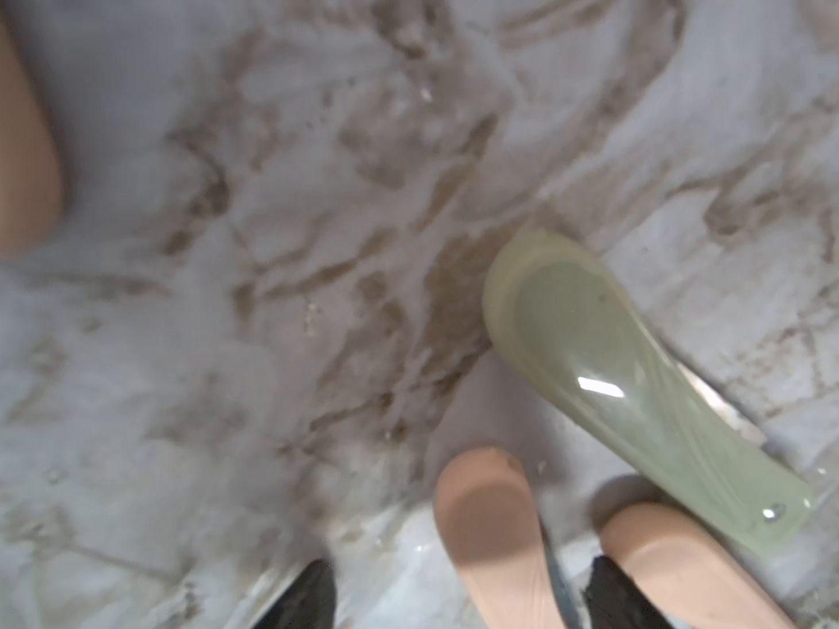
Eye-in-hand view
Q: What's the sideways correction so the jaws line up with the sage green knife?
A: 2.7 cm to the right
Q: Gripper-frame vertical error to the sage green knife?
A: 5.3 cm up
